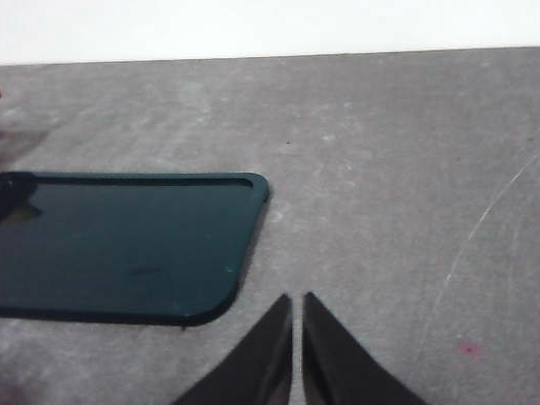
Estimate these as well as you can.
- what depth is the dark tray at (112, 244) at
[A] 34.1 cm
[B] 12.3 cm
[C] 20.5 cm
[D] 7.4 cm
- A
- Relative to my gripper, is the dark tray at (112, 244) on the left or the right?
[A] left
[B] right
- A
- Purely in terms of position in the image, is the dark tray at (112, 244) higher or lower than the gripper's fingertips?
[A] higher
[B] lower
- A
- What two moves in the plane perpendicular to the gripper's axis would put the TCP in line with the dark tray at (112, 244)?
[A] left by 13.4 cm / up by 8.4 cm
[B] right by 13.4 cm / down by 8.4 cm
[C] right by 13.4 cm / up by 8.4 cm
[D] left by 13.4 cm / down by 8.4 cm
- D
